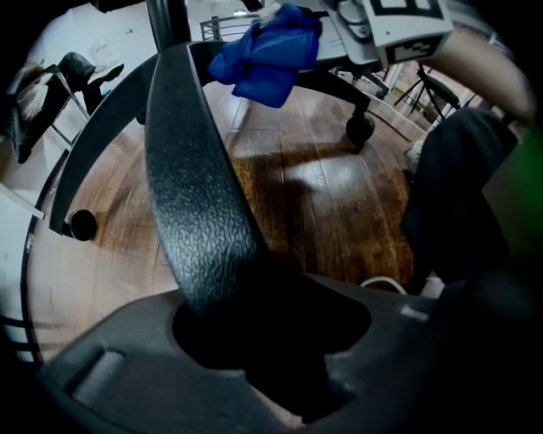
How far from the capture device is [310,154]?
0.20 metres

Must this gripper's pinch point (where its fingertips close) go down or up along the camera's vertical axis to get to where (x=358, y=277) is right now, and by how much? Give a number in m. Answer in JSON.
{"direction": "down", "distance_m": 0.024}

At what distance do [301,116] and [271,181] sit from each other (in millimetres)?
225

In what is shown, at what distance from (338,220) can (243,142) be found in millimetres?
201

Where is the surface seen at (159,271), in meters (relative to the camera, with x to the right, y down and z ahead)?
(-0.134, 0.072, 0.120)

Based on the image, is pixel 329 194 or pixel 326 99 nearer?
pixel 329 194

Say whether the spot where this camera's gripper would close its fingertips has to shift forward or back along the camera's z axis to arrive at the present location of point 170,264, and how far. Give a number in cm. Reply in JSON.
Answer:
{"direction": "back", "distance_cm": 4.7}

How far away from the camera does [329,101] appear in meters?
0.34

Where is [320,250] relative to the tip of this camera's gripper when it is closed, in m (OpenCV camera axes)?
(0.052, -0.010, 0.029)

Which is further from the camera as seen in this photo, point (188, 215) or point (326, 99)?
point (326, 99)

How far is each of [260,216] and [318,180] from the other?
0.337ft

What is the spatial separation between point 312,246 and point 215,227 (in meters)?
0.11

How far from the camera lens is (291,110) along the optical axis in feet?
0.90

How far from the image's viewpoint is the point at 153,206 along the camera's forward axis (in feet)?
0.22

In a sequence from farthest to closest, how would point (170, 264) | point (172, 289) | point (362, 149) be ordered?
point (362, 149) > point (172, 289) > point (170, 264)

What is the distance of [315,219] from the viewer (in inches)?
6.06

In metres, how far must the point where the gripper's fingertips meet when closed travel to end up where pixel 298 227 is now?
0.06

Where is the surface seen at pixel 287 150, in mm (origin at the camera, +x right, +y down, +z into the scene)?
(32, -108, 205)

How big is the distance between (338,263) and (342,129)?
1.000 feet

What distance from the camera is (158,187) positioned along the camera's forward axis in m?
0.07

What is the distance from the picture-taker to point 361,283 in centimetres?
12.2

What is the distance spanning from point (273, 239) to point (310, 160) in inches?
5.68

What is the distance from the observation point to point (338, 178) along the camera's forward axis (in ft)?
0.60

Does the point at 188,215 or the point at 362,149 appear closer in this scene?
the point at 188,215

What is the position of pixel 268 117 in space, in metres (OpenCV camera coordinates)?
(0.000, -0.221, 0.254)

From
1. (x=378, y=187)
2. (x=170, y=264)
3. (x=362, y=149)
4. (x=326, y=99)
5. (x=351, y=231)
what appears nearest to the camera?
(x=170, y=264)

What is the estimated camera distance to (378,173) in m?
0.20
